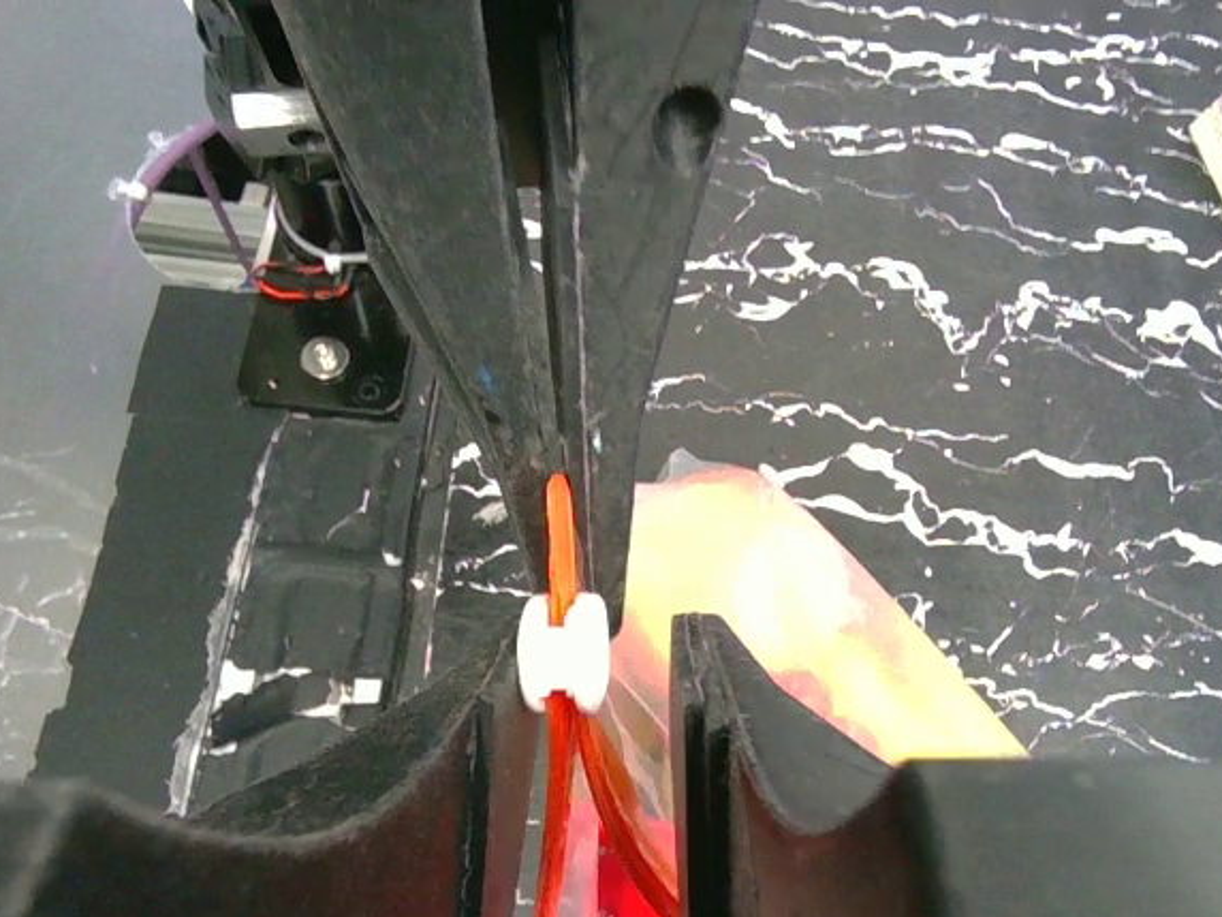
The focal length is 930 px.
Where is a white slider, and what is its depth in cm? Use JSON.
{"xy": [562, 653], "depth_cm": 12.4}
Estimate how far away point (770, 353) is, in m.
0.433
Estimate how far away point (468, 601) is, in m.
0.371
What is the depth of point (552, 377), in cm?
12.2
